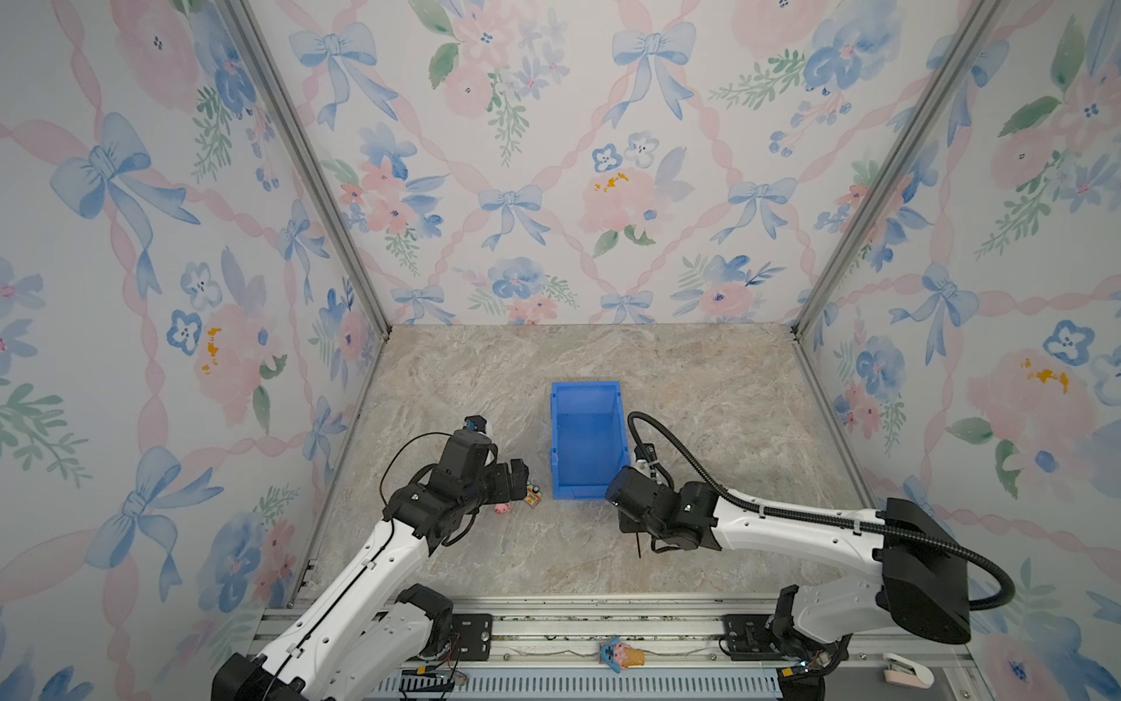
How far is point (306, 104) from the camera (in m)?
0.816
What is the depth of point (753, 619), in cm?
76.7
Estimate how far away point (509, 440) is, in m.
1.007
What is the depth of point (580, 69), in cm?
78.8
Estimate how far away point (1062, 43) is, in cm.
60.5
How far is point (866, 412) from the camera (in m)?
0.998
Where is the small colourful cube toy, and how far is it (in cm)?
(533, 497), 89.4 cm
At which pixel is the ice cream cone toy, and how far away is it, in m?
(618, 655), 0.713 m
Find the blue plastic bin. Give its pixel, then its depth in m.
(588, 420), 1.031 m
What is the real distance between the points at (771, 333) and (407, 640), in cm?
110.5
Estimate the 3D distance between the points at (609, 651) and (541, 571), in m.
0.182
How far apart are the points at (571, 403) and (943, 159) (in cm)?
87.2
